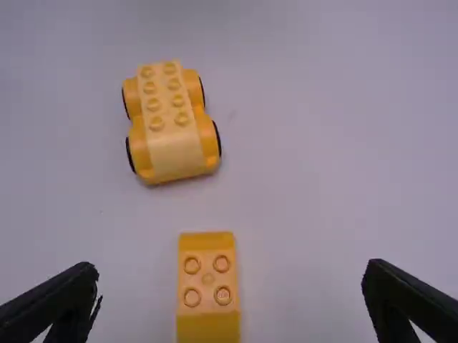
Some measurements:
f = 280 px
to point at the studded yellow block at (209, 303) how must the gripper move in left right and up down Left: 1.1 centimetres; down: 4.5 centimetres.
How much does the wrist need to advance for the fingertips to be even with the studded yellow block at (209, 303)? 2.6 centimetres.
